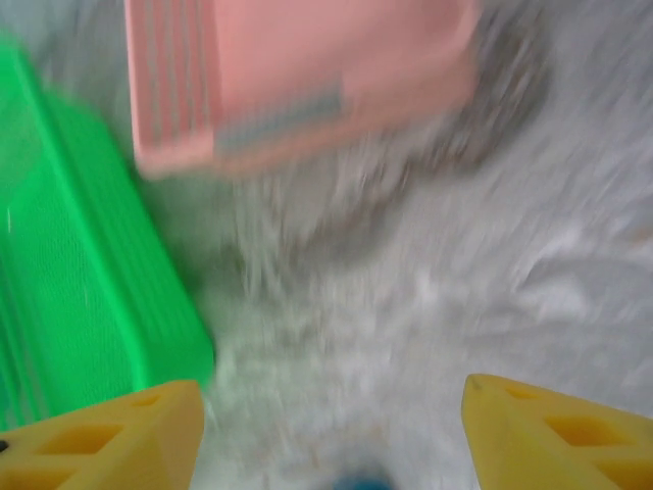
1. The point at (560, 111) and the point at (172, 136): which one is nearer to the camera? Tell me briefly.
It looks like the point at (560, 111) is nearer.
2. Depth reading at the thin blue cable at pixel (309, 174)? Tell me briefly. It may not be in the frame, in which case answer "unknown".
unknown
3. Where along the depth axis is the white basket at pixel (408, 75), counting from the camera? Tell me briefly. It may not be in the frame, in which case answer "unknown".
unknown
4. Locate the green basket and estimate the distance from the camera (millimeters). It may not be in the frame, in which case answer "unknown".
(81, 265), 391mm
5. At which pixel can you see the pink basket, and how far away, in millimeters? It may not be in the frame, in which case answer "unknown".
(295, 71), 295mm
